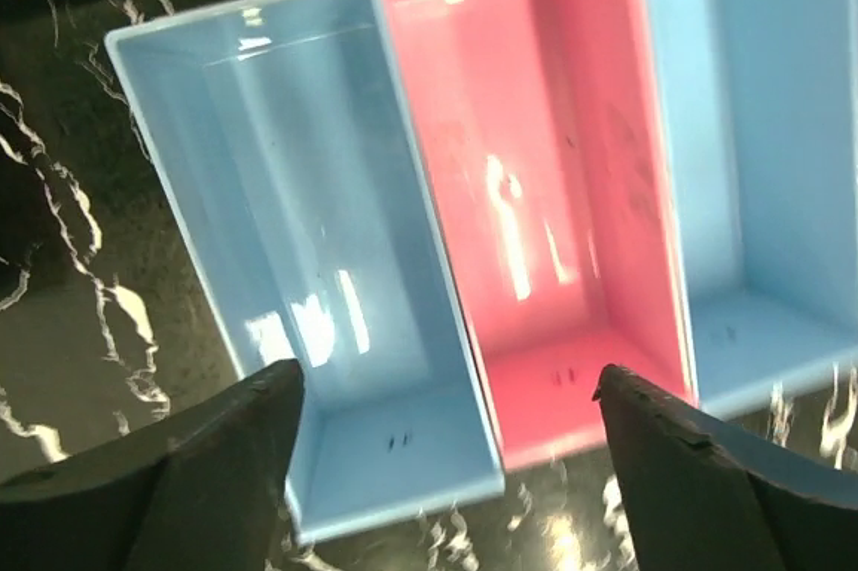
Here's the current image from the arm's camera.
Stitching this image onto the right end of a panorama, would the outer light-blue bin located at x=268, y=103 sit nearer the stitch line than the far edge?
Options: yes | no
yes
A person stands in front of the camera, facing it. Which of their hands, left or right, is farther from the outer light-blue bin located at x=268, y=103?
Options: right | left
left
